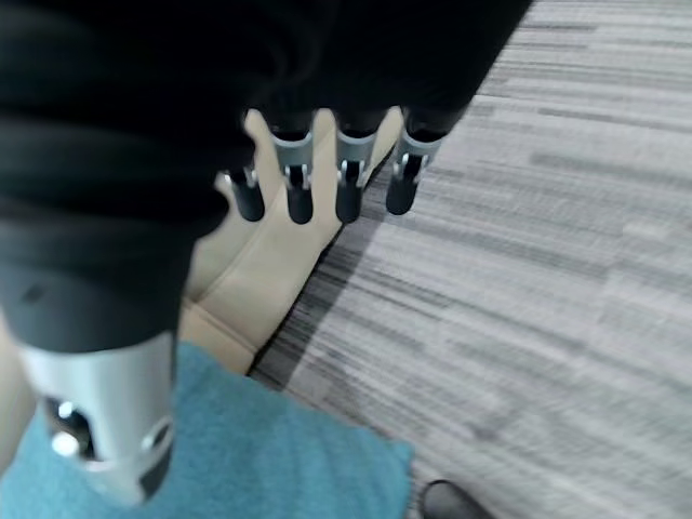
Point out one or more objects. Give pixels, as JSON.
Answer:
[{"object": "teal cushion", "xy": [228, 455]}]

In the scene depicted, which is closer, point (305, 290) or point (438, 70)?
point (438, 70)

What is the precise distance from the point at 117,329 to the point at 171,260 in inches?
0.57

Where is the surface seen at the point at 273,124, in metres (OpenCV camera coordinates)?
(-0.020, -0.054, 0.122)

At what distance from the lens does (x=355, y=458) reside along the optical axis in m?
0.343

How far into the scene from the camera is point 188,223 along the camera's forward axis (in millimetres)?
58

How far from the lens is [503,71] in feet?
2.333

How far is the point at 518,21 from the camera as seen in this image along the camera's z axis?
0.218 feet

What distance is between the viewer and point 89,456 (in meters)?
0.063

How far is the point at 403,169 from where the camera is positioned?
0.467 ft

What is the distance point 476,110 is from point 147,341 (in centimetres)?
78.8

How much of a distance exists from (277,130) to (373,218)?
20.85 inches

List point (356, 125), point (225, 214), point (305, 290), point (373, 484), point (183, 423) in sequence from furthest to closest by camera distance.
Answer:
1. point (305, 290)
2. point (373, 484)
3. point (183, 423)
4. point (356, 125)
5. point (225, 214)

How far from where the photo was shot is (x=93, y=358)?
0.058 m

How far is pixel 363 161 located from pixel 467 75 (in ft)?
0.279

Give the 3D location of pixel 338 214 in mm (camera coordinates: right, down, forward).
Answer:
(5, -35, 191)

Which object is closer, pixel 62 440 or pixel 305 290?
pixel 62 440

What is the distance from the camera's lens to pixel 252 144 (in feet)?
0.210
